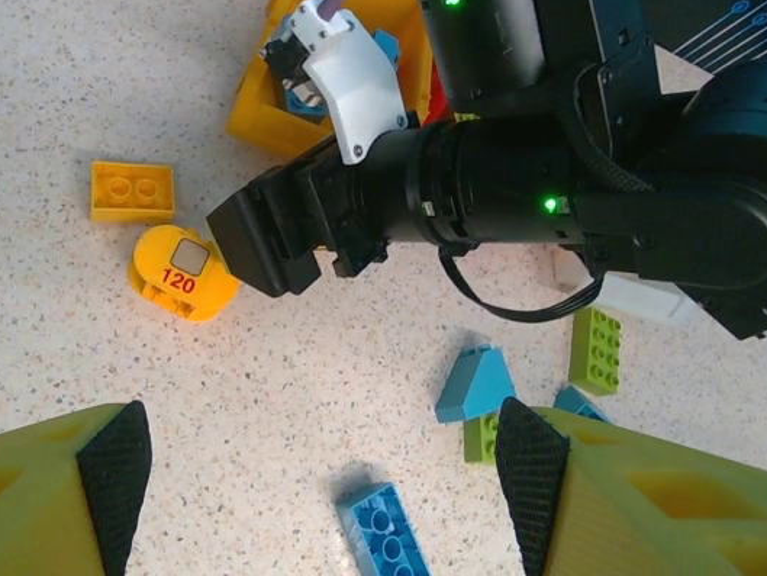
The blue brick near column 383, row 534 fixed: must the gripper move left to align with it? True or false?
False.

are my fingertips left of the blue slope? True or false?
True.

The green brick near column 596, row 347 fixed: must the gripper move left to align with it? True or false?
False.

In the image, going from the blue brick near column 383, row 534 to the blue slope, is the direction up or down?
Up.

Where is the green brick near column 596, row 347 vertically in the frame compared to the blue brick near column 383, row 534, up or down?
Up.

